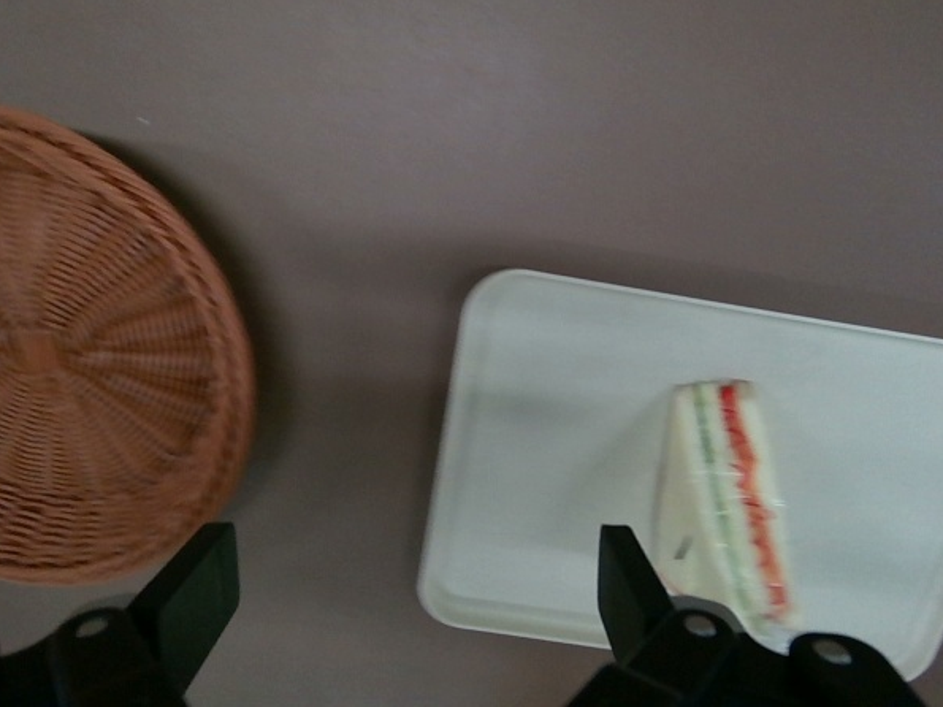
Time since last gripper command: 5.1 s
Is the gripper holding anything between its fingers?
No, the gripper is open and there is nothing held between its fingers.

Sideways and up-down adjustment to point the claw at the basket at (67, 343)? Tell me briefly.
240 mm to the left and 10 mm up.

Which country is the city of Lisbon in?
Lisbon is in Portugal.

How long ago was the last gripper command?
5.1 seconds

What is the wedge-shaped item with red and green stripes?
A sandwich

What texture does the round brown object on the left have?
It has a woven wicker texture with strands spreading out from the center.

What's the forward offset of the basket at (67, 343) from the fingertips along the tool axis? Tell me briefly.
Approximately 229 mm.

